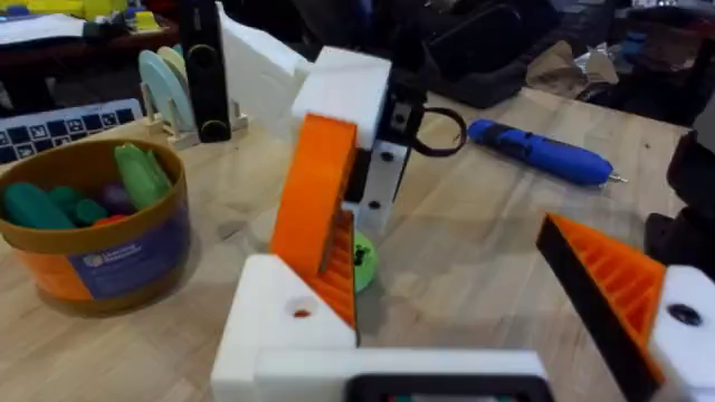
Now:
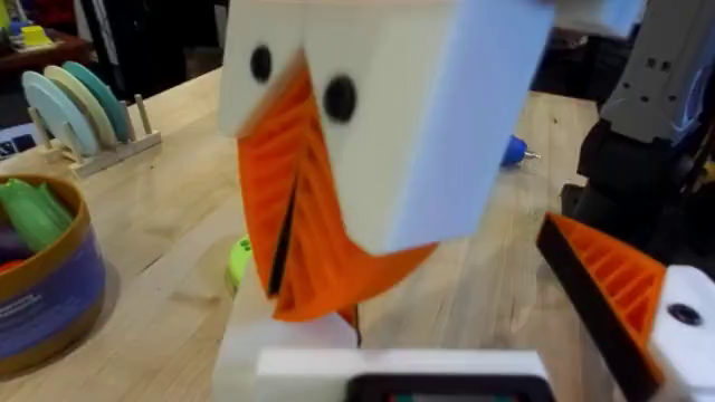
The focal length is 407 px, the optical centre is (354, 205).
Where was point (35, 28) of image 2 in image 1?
[146, 13]
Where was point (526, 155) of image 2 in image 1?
[611, 178]
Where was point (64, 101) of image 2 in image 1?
[171, 79]
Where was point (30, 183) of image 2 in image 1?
[140, 148]
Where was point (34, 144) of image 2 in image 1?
[133, 118]
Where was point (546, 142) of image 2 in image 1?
[635, 167]
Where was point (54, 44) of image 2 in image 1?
[160, 28]
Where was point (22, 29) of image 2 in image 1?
[136, 13]
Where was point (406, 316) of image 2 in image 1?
[464, 322]
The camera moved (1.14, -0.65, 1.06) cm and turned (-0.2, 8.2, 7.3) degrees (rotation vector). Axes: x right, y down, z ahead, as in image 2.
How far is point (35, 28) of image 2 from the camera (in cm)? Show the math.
Match in image 1: (146, 13)
Lens distortion: small
With the camera's turn undone = (146, 13) rotated by (0.2, -8.2, -7.3) degrees = (40, 27)
Shift in x = 40 - 35 = 5 px, too small to triangulate
Depth by eye ≈ 129.0 cm
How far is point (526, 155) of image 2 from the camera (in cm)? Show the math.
Match in image 1: (611, 178)
Lens distortion: small
With the camera's turn undone = (611, 178) rotated by (0.2, -8.2, -7.3) degrees = (531, 152)
Shift in x = 531 - 526 = 5 px, too small to triangulate
Depth by eye ≈ 62.6 cm
